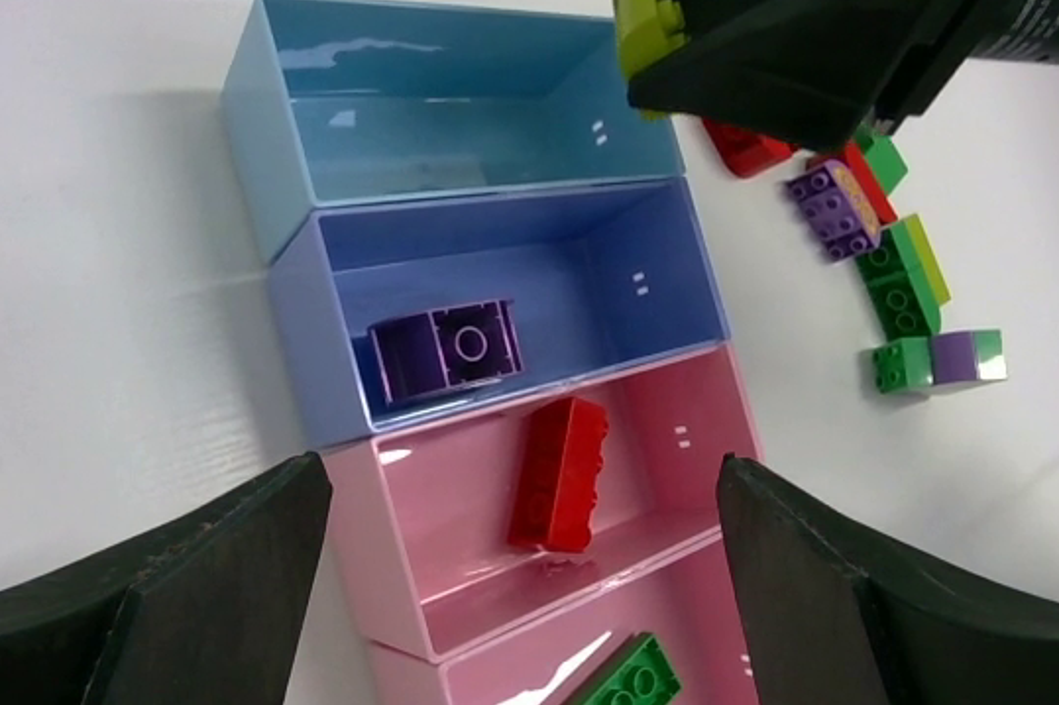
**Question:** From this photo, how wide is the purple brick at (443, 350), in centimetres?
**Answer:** My estimate is 3 cm.

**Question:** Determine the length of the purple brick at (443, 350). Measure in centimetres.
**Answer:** Approximately 5 cm.

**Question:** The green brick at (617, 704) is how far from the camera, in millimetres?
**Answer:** About 346 mm.

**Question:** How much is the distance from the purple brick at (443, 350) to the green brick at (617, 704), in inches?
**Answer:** Just about 7 in.

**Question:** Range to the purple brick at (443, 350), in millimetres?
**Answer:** I'd estimate 299 mm.

